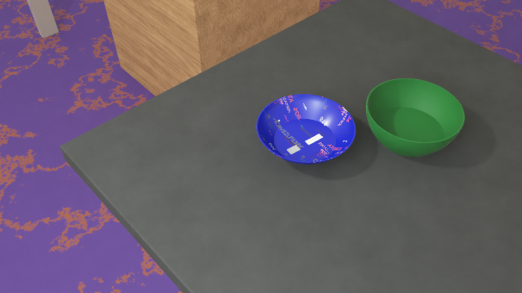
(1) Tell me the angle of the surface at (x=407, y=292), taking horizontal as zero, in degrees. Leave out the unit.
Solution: 0
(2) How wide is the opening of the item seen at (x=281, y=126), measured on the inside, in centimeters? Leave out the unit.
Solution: 11.9
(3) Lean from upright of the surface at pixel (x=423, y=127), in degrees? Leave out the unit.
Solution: 90
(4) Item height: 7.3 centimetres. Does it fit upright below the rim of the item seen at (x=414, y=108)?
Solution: No.
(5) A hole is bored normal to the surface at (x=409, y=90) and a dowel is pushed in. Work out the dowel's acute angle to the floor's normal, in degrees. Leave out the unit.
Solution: 72
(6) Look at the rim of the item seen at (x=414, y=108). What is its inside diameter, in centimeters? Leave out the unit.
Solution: 11.7
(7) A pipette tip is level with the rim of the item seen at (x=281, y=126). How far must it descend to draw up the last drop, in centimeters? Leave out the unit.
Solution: 2.4
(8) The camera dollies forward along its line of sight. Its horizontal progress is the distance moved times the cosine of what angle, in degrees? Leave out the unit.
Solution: 46
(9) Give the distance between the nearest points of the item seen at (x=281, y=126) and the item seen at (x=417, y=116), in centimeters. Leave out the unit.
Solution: 1.7
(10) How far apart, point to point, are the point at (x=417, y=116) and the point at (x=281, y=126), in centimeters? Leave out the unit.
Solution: 18.1
